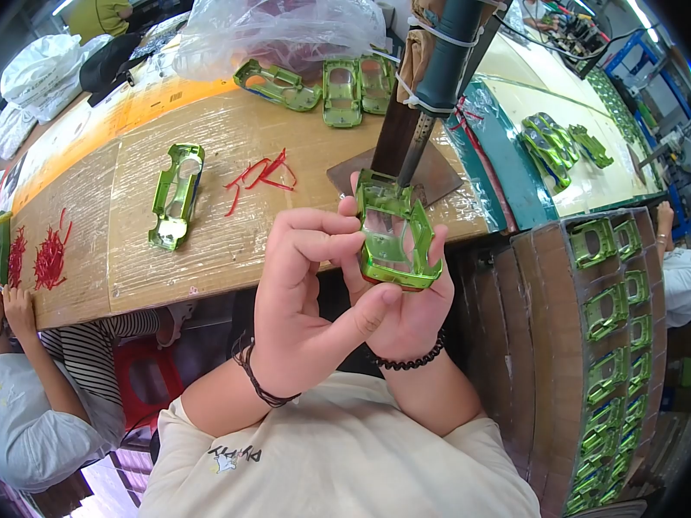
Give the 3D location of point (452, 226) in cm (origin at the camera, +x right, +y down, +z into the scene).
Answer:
(13.3, -4.1, 31.0)

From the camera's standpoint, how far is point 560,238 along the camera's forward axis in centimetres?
21.4

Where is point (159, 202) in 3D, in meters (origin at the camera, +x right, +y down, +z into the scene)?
(-0.234, -0.074, 0.272)

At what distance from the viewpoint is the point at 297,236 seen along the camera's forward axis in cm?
14.5

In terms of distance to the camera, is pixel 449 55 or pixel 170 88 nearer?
pixel 449 55

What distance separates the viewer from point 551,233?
225 mm

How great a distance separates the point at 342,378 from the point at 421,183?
31.5 cm

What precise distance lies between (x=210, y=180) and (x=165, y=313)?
713 mm

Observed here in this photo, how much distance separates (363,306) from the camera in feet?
0.493

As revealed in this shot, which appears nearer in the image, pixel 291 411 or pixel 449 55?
pixel 449 55

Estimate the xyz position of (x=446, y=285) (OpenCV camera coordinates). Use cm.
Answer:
(8.0, 2.1, 19.8)

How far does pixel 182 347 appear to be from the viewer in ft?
3.102

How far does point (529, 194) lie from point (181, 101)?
0.595 meters

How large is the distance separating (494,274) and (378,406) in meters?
0.247

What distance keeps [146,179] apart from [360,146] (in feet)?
1.021

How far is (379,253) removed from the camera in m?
0.200

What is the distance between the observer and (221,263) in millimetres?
279

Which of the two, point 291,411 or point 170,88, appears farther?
point 170,88

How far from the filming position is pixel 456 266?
1.496 ft

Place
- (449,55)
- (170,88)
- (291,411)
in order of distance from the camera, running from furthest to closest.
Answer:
1. (170,88)
2. (291,411)
3. (449,55)

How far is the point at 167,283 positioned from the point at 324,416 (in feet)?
0.816

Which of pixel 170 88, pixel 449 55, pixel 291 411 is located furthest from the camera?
pixel 170 88

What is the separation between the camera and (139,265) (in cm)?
26.8
